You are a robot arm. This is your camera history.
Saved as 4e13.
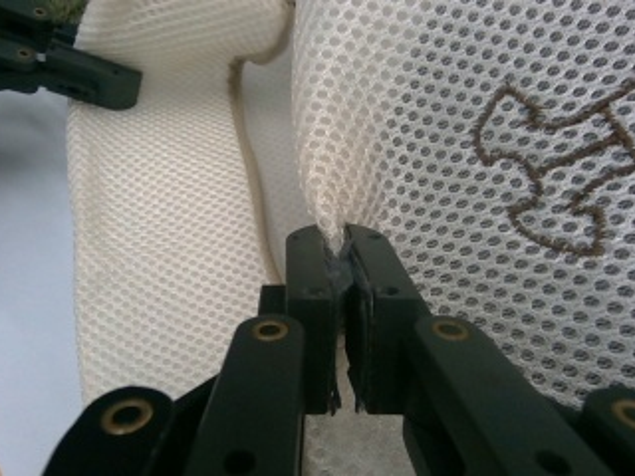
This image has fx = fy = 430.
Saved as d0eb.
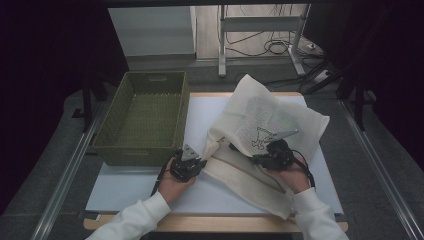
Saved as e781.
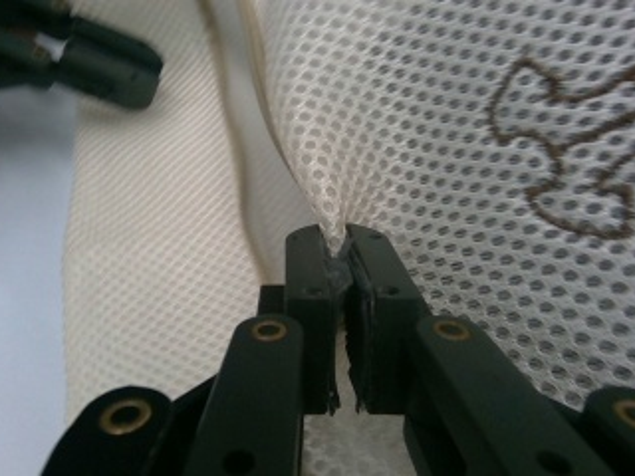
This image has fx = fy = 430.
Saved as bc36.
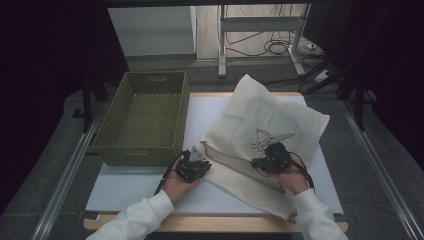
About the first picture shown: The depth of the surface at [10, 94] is 0.274 metres.
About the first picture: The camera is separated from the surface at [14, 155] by 0.250 metres.
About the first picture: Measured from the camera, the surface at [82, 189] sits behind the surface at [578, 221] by 0.065 metres.
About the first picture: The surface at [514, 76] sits 0.139 metres from the camera.
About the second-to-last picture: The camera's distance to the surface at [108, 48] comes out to 0.189 metres.
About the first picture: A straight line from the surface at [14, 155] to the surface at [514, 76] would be 0.269 metres long.
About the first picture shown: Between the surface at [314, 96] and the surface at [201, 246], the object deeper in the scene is the surface at [201, 246].
